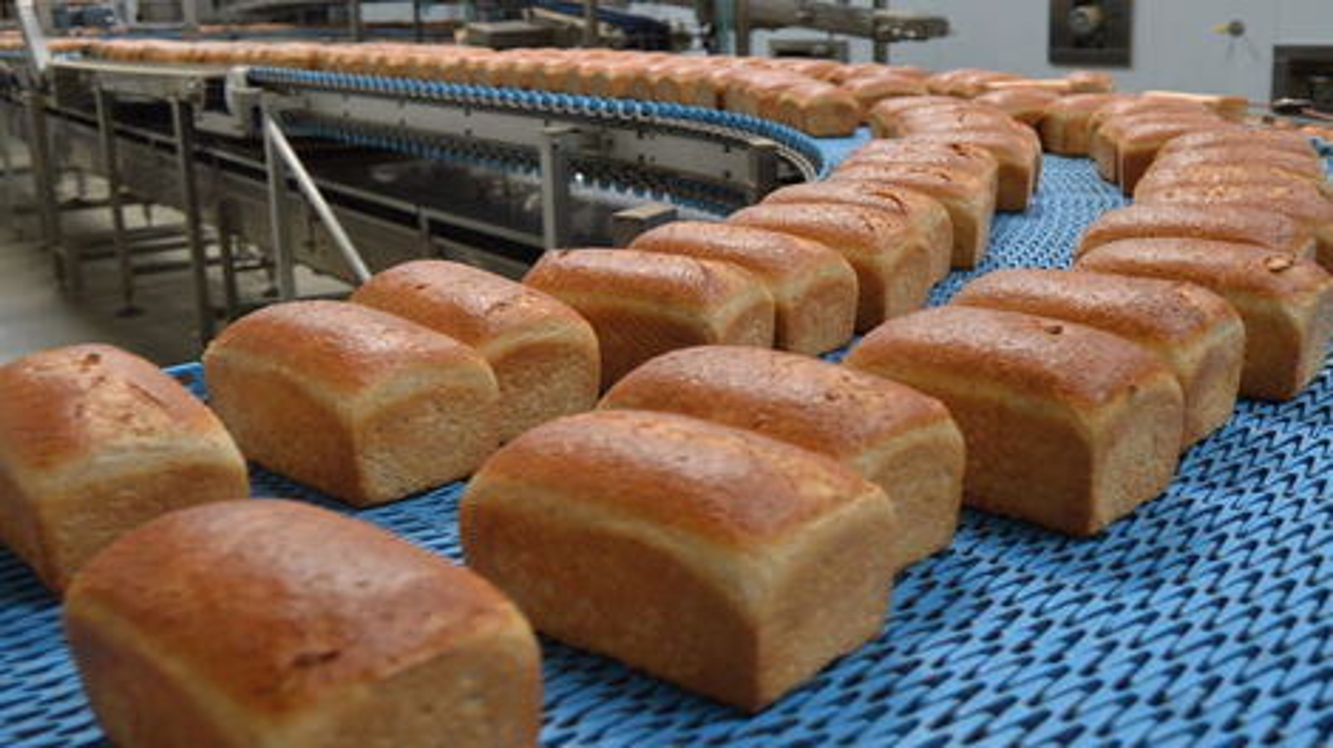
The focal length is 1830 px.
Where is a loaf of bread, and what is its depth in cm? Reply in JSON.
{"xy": [682, 548], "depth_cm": 86.7}
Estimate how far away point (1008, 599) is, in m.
0.925
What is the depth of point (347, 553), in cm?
82.6
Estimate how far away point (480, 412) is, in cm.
103.6
